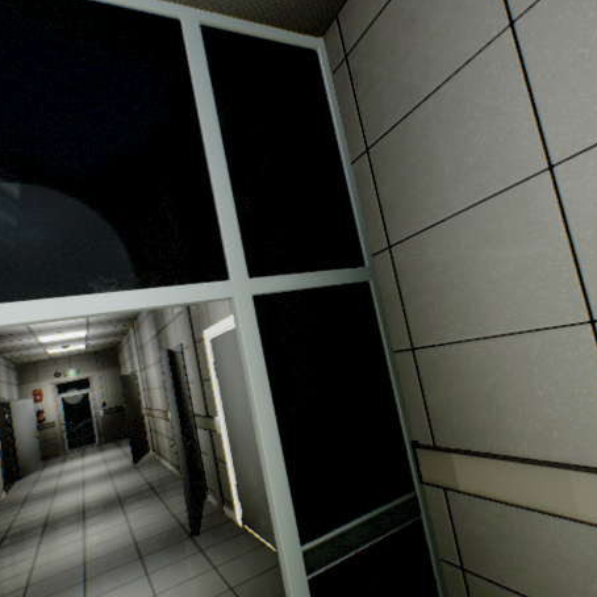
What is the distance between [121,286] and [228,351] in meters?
2.80

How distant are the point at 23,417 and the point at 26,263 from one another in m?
13.1

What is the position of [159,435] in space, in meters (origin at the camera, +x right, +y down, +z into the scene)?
(-2.96, 3.00, 9.47)

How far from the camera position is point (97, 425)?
51.6 ft

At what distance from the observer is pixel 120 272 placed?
160 centimetres

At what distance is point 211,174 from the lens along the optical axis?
1.81 meters

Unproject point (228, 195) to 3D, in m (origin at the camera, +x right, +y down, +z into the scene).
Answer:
(-0.29, -0.43, 1.81)

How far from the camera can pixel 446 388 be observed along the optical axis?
1731mm

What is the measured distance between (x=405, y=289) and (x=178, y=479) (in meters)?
7.01

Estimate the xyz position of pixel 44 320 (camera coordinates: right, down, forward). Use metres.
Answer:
(-0.81, 0.07, 1.45)

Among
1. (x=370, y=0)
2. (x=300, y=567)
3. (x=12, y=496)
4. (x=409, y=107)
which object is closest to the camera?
(x=300, y=567)

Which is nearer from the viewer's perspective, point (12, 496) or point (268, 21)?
point (268, 21)

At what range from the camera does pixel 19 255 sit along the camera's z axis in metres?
1.48

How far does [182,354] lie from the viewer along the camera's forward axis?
6222 millimetres

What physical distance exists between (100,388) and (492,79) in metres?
16.9

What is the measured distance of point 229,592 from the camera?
3341 millimetres

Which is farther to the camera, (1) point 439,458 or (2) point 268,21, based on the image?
(2) point 268,21

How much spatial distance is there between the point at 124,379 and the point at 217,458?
5.79 m

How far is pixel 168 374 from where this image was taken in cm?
487

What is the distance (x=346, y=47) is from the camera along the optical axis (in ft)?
6.77

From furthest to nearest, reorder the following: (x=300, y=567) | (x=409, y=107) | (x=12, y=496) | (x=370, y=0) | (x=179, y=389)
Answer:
1. (x=12, y=496)
2. (x=179, y=389)
3. (x=370, y=0)
4. (x=409, y=107)
5. (x=300, y=567)

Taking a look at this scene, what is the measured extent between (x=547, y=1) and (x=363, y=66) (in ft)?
2.99
